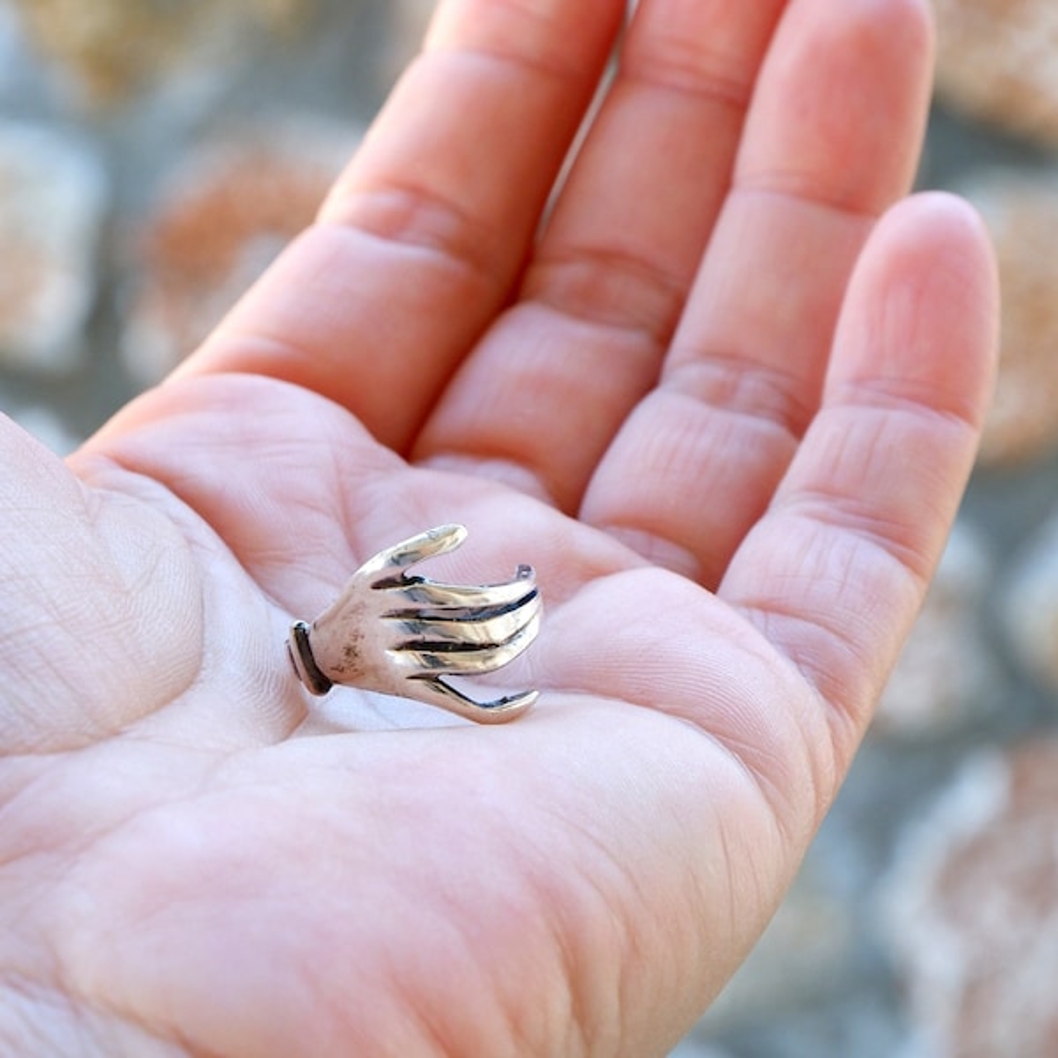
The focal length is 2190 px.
The hand-shaped ring at (420, 632) and the spot at (954, 16) sit about twelve centimetres from each other.
The hand-shaped ring at (420, 632) is at a depth of twenty-two centimetres.
Seen from the camera, the spot at (357, 526) lies at a depth of twenty-four centimetres.
The distance between the lens and the spot at (466, 436) is twenty-seven centimetres.
Straight-line distance, the spot at (2, 92) to the spot at (357, 526): ten centimetres.
The picture puts the spot at (2, 92) at a depth of thirty centimetres.
In camera coordinates, the spot at (954, 16) has a depth of twenty-eight centimetres.
